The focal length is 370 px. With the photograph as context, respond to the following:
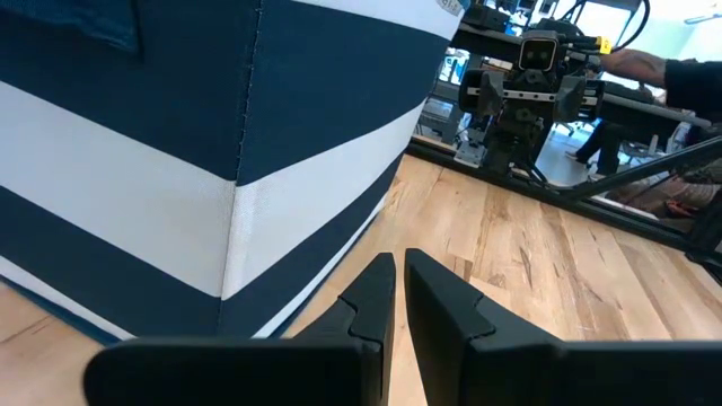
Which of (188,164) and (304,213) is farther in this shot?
(304,213)

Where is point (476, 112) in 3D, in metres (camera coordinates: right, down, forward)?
(0.168, -0.141, 0.543)

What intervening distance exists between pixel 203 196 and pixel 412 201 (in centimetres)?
37.5

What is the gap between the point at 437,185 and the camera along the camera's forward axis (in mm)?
582

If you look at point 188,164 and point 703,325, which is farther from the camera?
point 703,325

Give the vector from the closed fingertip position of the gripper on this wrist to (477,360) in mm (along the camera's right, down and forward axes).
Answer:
(7, 4, -54)

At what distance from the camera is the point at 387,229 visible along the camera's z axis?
425mm

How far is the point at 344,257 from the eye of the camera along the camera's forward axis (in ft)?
1.189

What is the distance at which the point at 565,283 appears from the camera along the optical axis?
41.9cm

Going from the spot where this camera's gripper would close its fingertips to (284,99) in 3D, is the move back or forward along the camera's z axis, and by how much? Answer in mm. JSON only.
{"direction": "forward", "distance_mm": 39}

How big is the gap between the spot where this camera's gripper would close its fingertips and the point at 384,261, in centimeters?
1.6

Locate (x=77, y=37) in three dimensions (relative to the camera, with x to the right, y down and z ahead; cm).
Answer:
(-10.9, -6.4, 13.8)

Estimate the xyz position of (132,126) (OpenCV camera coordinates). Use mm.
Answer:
(-97, -34, 152)

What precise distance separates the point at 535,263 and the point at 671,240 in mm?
365

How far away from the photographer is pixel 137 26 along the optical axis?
0.413 ft

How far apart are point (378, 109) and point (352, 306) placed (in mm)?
204

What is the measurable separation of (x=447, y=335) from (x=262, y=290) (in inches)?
6.78

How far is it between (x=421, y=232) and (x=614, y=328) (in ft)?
0.719

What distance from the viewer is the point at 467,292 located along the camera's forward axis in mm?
77

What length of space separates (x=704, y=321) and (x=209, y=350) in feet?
1.906

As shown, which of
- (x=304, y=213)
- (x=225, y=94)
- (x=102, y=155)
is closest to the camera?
(x=225, y=94)

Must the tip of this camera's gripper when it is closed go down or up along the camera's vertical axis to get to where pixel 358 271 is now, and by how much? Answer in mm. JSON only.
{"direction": "down", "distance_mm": 42}

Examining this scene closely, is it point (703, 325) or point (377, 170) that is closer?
point (377, 170)

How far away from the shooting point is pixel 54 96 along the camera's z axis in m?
0.156

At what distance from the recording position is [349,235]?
0.342 m

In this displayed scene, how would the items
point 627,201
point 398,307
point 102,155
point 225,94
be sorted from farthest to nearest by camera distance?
point 627,201, point 398,307, point 102,155, point 225,94

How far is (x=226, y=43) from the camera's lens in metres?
0.124
